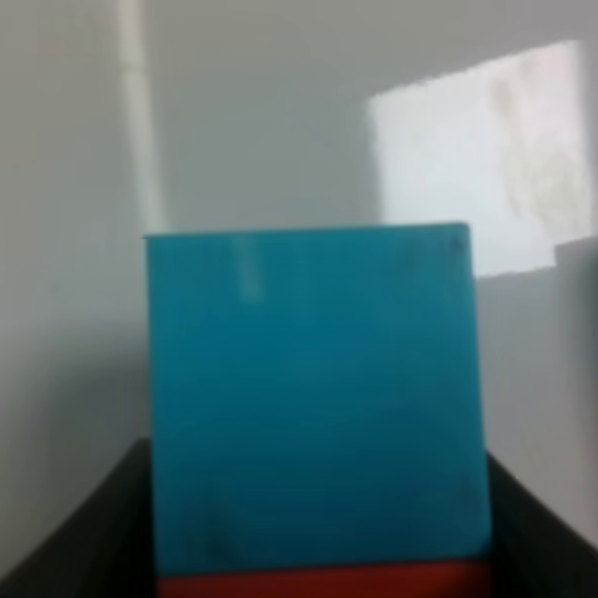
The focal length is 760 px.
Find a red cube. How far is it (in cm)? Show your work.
Position in the image: (327, 581)
Opposite edges: (161, 578), (488, 578)
Apparent size = 488 − 161 = 327 px
Physical size ≈ 4.4 cm
Depth = focal length × physical size ÷ apparent size = 760 × 4.4 ÷ 327 = 10.2 cm
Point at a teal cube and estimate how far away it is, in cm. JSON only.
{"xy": [314, 399], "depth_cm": 10.4}
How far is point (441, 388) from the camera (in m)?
0.104
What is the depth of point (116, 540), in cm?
10.8
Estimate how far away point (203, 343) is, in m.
0.104
